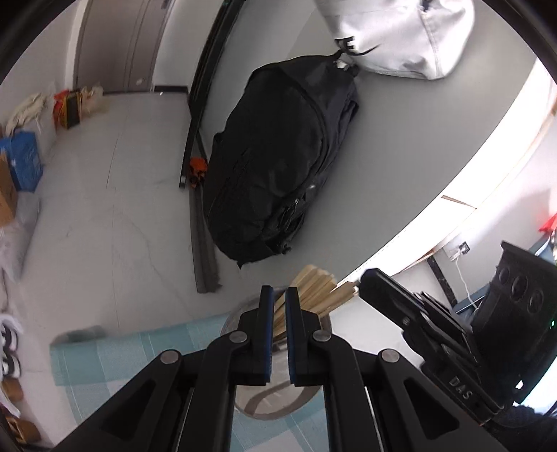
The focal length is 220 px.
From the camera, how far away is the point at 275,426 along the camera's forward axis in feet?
0.688

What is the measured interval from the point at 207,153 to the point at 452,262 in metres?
1.895

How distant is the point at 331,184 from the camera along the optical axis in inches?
16.29

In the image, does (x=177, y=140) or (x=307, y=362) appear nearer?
(x=307, y=362)

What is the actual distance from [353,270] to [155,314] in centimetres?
61.4

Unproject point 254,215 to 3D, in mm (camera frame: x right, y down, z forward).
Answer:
(-43, -20, 394)

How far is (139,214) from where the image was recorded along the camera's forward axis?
79.5 centimetres

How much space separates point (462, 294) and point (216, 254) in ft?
5.975

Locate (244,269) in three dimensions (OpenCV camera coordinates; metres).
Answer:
(-0.123, 0.156, 0.778)

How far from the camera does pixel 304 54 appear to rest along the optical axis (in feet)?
1.399

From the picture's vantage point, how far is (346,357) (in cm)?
6.1

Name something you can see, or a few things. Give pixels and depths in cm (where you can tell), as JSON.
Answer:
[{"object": "teal checked cloth", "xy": [109, 357], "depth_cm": 18.4}, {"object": "round metal holder", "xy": [230, 323]}, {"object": "white bag", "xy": [396, 35]}, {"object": "black backpack", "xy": [278, 157], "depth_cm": 31.3}]

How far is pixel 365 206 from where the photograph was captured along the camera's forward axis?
1.158 feet

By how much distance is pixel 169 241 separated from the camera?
0.782 meters

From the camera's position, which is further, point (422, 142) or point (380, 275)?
point (422, 142)

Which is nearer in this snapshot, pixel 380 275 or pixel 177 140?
pixel 380 275

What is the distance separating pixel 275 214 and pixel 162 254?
0.565m

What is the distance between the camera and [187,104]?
1.603 m
